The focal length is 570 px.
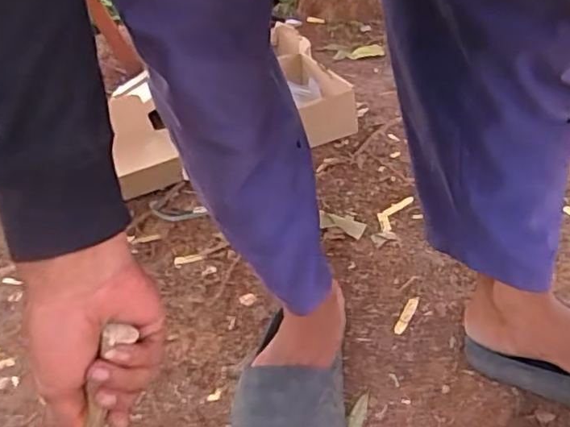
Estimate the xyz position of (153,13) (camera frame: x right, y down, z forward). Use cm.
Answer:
(-8.6, -13.5, 39.8)

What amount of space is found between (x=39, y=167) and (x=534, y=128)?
0.380 metres

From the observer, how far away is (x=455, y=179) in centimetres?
56.0

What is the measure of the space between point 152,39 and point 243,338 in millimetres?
449

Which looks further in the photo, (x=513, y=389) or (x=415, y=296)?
(x=415, y=296)

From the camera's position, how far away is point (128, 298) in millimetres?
404

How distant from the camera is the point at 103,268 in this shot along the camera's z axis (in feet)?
1.290

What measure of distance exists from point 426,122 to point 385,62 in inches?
36.94

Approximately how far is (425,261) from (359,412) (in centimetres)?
25.3

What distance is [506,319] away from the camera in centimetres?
59.7

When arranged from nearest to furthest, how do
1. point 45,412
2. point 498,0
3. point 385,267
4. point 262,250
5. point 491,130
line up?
point 498,0 < point 491,130 < point 262,250 < point 45,412 < point 385,267

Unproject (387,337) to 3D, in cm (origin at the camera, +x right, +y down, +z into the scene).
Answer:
(13.1, 15.4, 71.5)

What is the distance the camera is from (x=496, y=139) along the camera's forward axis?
0.500m

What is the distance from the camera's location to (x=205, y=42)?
1.386 feet

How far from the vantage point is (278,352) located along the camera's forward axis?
2.163ft

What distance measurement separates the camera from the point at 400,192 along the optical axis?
967 millimetres

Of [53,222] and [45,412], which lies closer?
[53,222]

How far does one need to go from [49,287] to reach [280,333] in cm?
34.0

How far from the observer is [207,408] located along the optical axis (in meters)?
0.686

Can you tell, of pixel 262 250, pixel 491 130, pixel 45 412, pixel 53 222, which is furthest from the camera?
pixel 45 412

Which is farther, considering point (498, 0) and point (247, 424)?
point (247, 424)

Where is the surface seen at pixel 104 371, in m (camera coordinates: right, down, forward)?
(-0.113, 0.101, 0.403)

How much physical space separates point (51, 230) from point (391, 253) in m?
0.564
